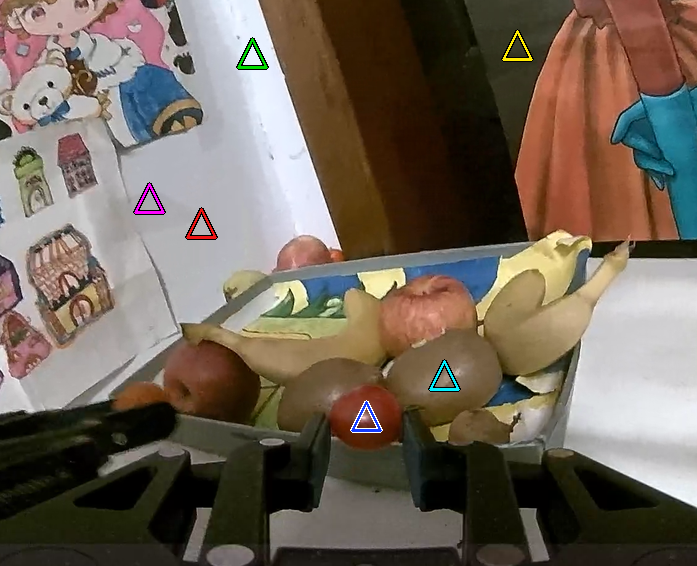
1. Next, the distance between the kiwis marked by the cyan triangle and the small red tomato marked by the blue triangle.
roughly 106 millimeters
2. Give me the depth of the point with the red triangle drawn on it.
roughly 521 millimeters
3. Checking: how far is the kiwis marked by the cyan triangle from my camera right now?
roughly 231 millimeters
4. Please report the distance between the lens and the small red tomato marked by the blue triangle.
roughly 136 millimeters
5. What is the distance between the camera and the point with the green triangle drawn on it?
roughly 552 millimeters
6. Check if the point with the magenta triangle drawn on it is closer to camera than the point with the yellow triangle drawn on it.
yes
